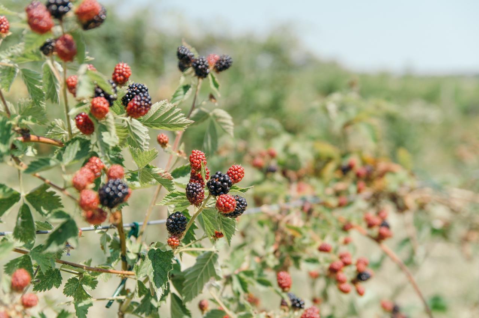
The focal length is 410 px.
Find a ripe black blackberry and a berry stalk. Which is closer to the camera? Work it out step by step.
Ripe black blackberry: pixel (113, 192), depth ≈ 25.8 cm
Berry stalk: pixel (197, 213), depth ≈ 30.7 cm
Comparison: 25.8 < 30.7
Answer: ripe black blackberry
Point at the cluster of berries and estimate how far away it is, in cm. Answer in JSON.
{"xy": [104, 192], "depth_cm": 25.7}
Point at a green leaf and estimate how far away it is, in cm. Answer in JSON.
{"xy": [165, 117], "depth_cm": 31.3}
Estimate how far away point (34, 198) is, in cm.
28.1
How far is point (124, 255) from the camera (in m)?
0.35
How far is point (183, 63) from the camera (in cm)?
39.3
